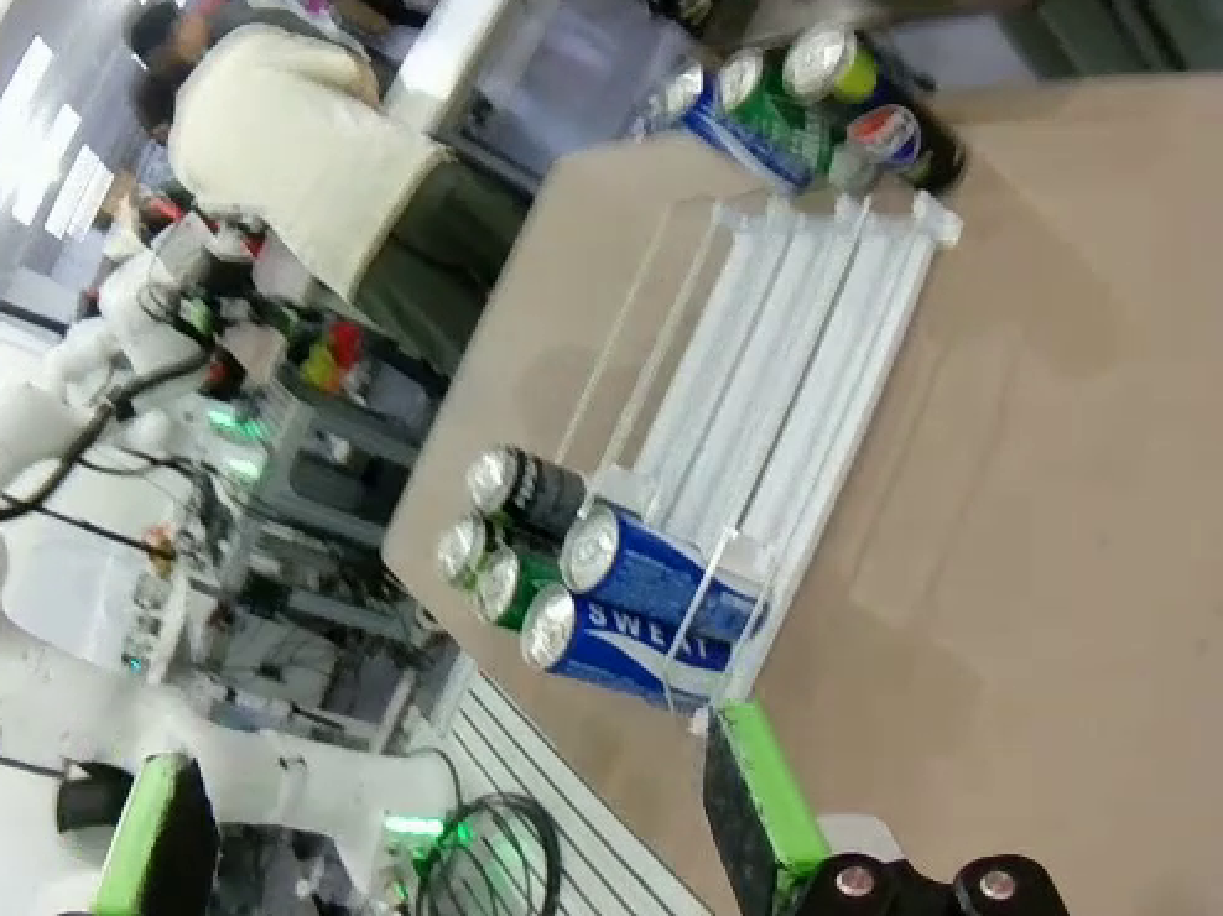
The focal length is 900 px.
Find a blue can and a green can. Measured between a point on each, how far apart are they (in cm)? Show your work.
Blue can: at (580, 639), depth ≈ 51.3 cm
Green can: at (513, 573), depth ≈ 58.6 cm
Difference in the image plane ≈ 5.1 cm
Depth difference = 58.6 - 51.3 = 7.3 cm
Distance = sqrt(difference in the image plane^2 + depth difference^2) = sqrt(5.1^2 + 7.3^2) = 8.9 cm
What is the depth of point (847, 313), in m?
0.591
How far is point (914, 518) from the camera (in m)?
0.499
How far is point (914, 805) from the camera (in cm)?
43.2
